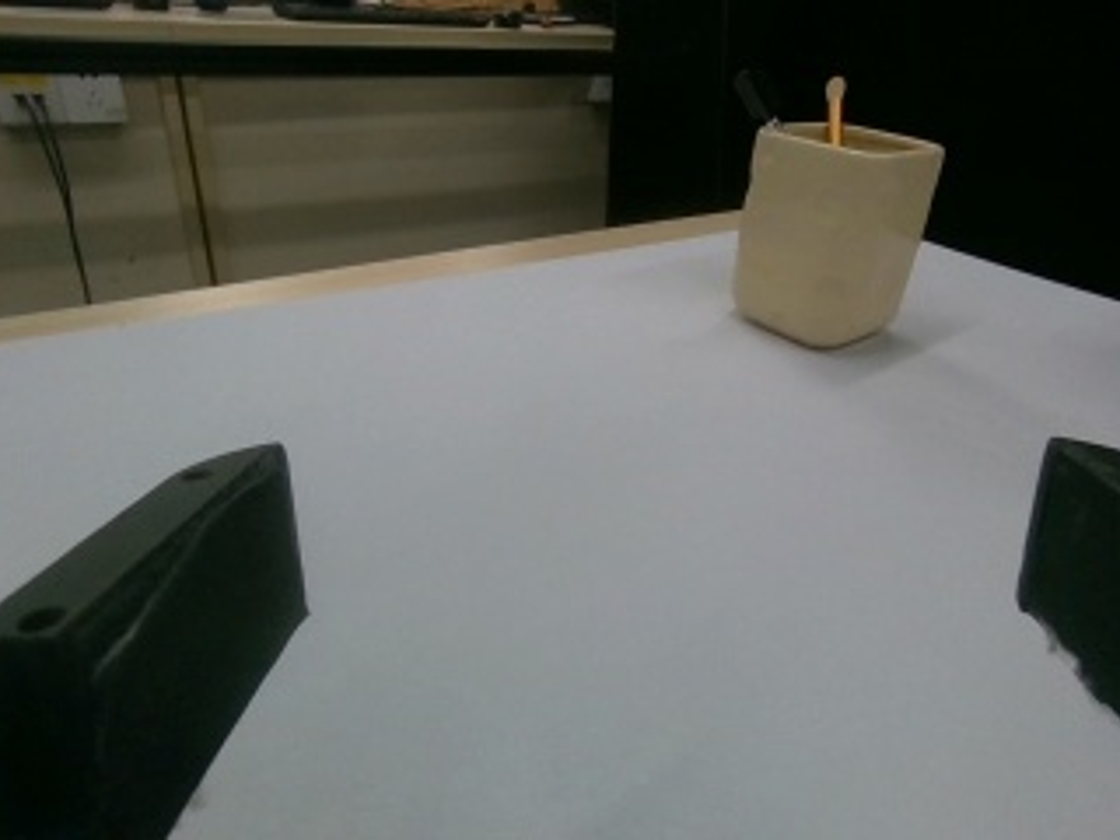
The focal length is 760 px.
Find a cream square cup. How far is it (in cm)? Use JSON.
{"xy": [838, 201], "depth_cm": 39.2}
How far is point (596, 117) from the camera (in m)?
1.862
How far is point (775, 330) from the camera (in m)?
0.447
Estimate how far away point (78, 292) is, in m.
1.327
